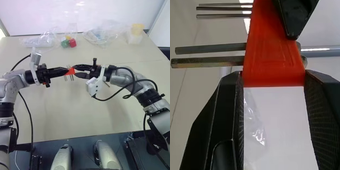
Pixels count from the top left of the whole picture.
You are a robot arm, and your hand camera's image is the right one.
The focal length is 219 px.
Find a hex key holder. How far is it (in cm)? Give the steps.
Position in the image: (272, 51)
Opposite edges: (246, 41), (296, 41)
Apparent size = 296 - 246 = 50 px
Physical size ≈ 2.5 cm
Distance from the camera = focal length * physical size / apparent size = 219 * 2.5 / 50 = 10.9 cm
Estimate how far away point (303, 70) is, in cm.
9.8
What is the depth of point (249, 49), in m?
0.109
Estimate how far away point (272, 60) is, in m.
0.101
